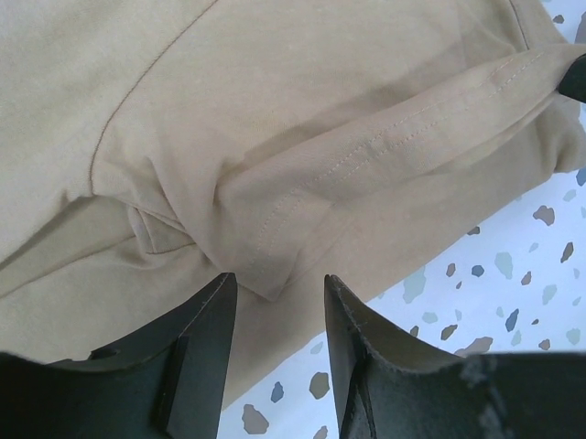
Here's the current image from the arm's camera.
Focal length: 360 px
Q1. Tell me if the tool tip is pointed at the fabric seen at [281, 144] with no more than 5 cm of miss.
A1. yes

Q2. How far is the fabric seen at [281, 144] beyond where the jaws currently end, along the gripper axis in centimeters? Just the number.
A2. 5.9

